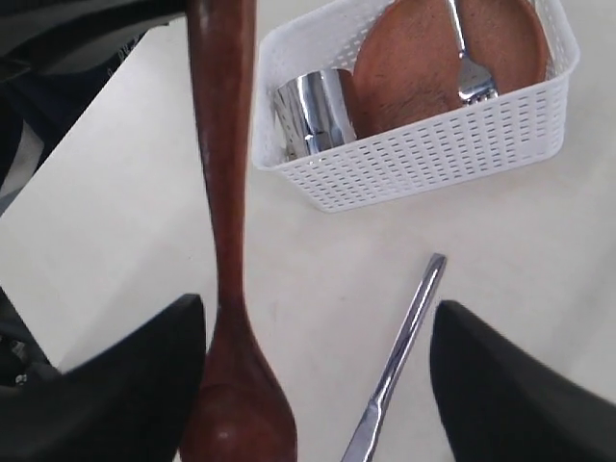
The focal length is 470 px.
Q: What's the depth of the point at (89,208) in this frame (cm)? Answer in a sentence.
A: The estimated depth of the point at (89,208) from the camera is 57.7 cm.
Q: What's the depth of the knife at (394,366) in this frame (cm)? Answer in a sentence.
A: The estimated depth of the knife at (394,366) from the camera is 32.2 cm.
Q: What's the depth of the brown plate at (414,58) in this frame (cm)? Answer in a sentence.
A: The estimated depth of the brown plate at (414,58) from the camera is 37.8 cm.
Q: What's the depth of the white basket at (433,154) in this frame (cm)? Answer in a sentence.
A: The estimated depth of the white basket at (433,154) from the camera is 32.4 cm.
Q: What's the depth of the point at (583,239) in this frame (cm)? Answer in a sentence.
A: The estimated depth of the point at (583,239) from the camera is 30.7 cm.
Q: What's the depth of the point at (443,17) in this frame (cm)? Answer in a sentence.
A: The estimated depth of the point at (443,17) from the camera is 36.9 cm.
